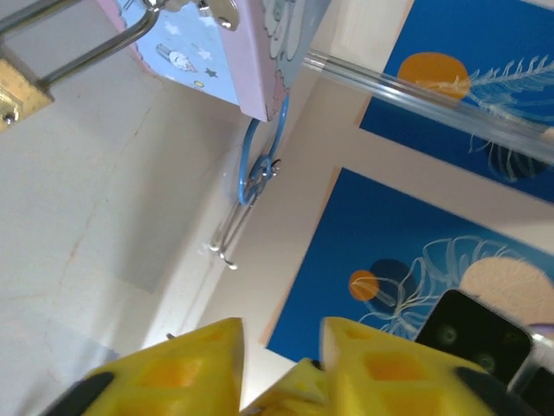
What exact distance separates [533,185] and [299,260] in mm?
567

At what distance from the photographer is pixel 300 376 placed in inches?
4.52

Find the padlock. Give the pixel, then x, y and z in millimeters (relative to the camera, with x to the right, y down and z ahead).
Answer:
(16,97), at (-79, -33, 102)

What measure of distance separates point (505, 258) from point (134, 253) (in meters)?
0.761

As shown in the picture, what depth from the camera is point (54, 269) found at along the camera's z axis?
0.180 meters

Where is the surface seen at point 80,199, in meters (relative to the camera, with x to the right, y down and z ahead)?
(-0.104, -0.004, 0.177)

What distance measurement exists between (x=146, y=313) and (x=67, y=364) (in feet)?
0.350

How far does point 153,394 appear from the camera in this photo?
0.058 m

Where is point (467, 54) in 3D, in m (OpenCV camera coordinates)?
(0.383, -0.309, 0.680)

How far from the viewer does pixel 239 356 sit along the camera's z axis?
0.085 metres

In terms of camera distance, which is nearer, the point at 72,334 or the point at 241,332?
the point at 241,332

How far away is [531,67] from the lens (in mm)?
648

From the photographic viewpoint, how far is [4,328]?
163mm

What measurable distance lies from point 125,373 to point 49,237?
0.135 m

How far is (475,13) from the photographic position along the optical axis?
605 mm

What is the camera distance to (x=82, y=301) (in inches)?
8.58

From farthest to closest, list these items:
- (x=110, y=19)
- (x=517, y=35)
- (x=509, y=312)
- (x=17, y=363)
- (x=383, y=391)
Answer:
(x=509, y=312)
(x=517, y=35)
(x=17, y=363)
(x=110, y=19)
(x=383, y=391)

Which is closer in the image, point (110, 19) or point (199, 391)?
point (199, 391)

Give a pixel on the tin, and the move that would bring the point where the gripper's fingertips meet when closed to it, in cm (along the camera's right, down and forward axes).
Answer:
[215, 52], offset (-2.6, -9.7, 4.2)
